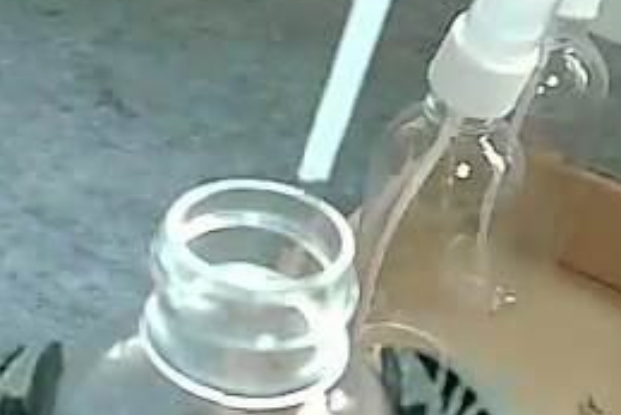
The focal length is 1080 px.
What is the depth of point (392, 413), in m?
0.11
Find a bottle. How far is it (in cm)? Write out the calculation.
Position in the image: (449, 169)
Endpoints: (391, 128), (520, 155)
Size in pixels = √((520 - 391)² + (155 - 128)²) = 132 px
Real size ≈ 3.4 cm
Depth = focal length · real size / size in pixels = 1080 · 3.4 / 132 = 27.8 cm
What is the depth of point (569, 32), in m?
0.30
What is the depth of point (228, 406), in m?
0.10
